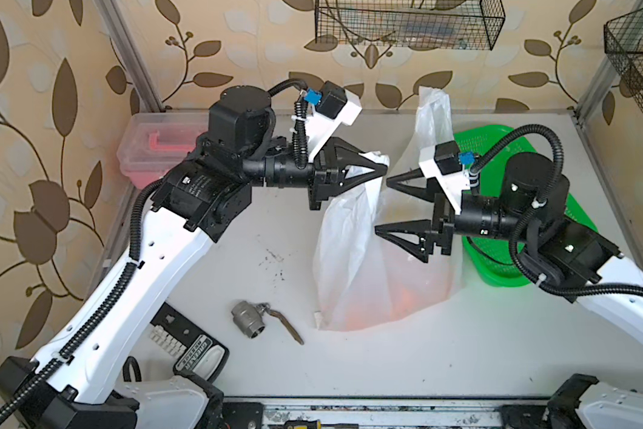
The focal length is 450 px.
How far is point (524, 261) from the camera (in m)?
0.534
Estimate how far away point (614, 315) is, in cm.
48.8
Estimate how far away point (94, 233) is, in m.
0.986
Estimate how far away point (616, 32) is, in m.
0.874
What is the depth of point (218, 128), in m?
0.482
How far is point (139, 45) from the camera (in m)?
1.110
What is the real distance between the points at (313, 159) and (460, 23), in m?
0.577
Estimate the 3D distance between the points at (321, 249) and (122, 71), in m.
0.759
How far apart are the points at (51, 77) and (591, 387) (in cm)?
106.2
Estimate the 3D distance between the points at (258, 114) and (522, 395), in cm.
68.9
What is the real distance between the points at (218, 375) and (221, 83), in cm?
72.3
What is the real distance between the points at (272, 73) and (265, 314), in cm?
60.9
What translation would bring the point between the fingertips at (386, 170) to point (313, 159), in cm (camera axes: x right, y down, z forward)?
-9.3, -1.5, -4.2
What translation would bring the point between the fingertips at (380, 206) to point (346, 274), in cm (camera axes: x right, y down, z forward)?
-4.8, 10.9, 5.0
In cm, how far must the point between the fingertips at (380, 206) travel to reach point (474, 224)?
13.0
